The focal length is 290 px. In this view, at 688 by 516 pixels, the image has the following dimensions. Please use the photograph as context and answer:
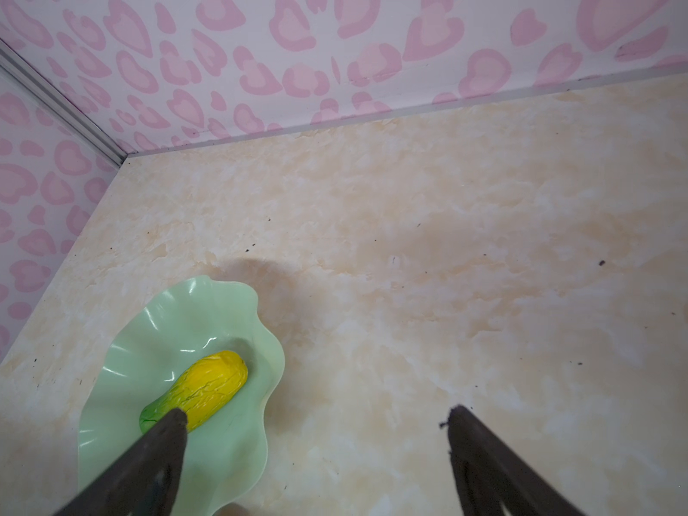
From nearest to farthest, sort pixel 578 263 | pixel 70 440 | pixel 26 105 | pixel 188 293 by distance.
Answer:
1. pixel 578 263
2. pixel 188 293
3. pixel 70 440
4. pixel 26 105

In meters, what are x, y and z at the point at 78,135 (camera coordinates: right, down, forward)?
(-0.599, -0.259, 0.593)

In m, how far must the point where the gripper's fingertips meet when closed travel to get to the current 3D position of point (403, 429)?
0.190

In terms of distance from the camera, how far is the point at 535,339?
0.258 metres

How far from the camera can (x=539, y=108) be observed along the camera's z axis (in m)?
0.359

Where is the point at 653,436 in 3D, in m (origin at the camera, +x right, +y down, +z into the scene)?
(0.205, 0.111, 0.216)

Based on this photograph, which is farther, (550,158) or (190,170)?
(190,170)

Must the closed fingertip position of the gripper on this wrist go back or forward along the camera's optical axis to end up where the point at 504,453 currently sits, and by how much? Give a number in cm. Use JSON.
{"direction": "back", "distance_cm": 2.0}

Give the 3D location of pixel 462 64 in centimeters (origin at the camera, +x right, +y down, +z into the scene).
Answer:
(14.9, -23.1, 38.7)

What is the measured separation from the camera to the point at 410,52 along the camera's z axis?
15.13 inches

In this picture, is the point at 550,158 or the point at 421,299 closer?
the point at 421,299

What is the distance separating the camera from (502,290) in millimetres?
281

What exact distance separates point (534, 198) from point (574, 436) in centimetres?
19.8

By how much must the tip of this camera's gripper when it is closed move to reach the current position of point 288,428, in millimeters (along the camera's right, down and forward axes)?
(-44, 103, 182)

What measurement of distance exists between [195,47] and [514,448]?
1.940ft

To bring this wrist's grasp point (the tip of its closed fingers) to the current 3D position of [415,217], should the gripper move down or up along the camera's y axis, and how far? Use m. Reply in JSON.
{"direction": "up", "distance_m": 0.093}

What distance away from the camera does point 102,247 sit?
0.500m

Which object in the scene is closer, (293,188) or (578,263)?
(578,263)

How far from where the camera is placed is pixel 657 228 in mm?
272

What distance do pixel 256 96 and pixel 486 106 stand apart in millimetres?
346

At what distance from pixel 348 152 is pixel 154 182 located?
1.332 feet

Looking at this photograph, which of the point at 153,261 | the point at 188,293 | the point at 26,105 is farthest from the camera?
the point at 26,105

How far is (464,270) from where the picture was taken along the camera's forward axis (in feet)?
0.980

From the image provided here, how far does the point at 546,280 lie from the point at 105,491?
0.316 meters

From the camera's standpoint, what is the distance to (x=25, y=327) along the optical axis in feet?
1.517

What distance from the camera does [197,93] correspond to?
48.7cm

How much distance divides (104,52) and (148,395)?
1.728 feet
